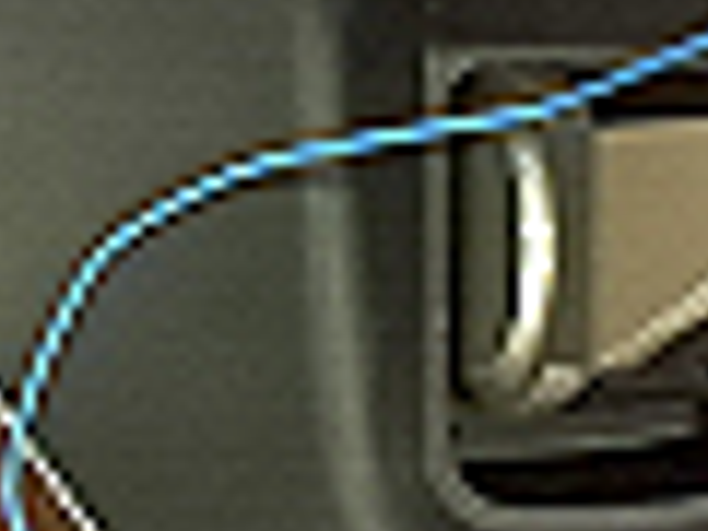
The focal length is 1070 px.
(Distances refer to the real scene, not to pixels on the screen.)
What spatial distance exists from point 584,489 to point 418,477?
0.250ft

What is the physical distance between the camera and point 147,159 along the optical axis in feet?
1.263

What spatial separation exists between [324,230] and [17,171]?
0.111 meters

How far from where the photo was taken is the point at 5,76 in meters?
0.376

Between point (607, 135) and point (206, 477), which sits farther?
point (206, 477)

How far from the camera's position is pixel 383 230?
391 mm

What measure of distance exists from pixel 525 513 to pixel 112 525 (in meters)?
0.152

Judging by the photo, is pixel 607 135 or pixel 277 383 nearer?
pixel 607 135

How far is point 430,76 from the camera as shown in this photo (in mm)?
378

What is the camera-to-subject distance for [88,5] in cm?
38.5

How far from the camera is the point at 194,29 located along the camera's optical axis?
0.394m

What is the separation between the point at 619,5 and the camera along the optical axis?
0.481 metres

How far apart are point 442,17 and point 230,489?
0.691 feet

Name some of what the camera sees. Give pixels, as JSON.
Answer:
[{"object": "blue cable", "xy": [53, 348]}]

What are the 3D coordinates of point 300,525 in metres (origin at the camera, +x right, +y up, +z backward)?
(-0.020, -0.098, -0.398)

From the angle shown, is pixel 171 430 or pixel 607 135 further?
pixel 171 430

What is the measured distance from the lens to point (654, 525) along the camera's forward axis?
1.370 ft

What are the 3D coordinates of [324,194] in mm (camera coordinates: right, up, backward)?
(-11, 26, -398)
